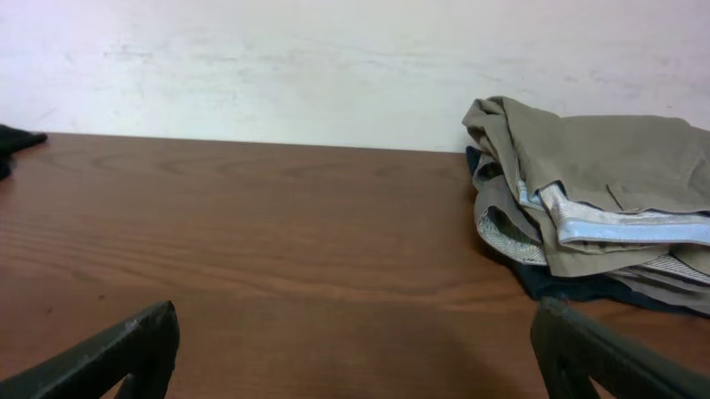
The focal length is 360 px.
In 3D, how far are the fingertips from the cloth located at column 585, row 223? Measure in millimetres.
273 mm
